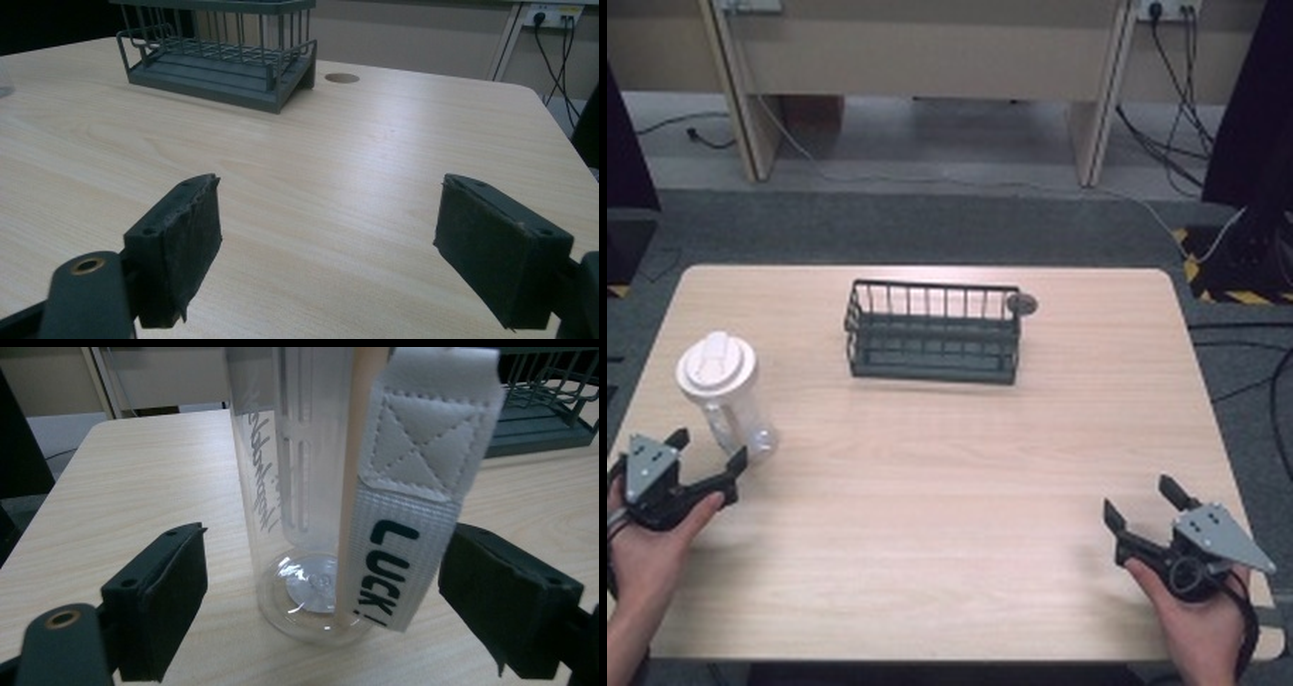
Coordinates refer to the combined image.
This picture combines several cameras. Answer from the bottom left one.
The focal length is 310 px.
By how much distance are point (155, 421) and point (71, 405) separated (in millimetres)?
1279

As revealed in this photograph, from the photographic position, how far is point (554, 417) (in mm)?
348

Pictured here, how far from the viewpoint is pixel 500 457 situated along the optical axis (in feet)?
1.056

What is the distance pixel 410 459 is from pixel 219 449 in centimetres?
29.2

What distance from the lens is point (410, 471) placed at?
0.073 metres

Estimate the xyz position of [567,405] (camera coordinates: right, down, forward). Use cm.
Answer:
(30.8, -12.8, 35.0)

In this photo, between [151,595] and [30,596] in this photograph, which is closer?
[151,595]

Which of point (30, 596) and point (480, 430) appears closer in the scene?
point (480, 430)

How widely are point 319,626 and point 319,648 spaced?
0.011 meters

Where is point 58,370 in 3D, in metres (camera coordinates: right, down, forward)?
(-0.981, -0.597, 1.238)

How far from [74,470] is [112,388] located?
1.312m

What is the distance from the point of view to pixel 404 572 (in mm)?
89

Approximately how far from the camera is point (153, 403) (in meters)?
1.463

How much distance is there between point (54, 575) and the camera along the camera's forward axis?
19.1cm

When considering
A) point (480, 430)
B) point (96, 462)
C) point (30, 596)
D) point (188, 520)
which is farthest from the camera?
point (96, 462)

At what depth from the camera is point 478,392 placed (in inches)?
2.42

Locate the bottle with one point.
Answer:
(304, 488)

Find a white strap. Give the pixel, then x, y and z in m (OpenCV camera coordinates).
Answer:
(415, 475), at (0.028, -0.010, 0.073)

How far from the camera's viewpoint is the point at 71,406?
1330mm
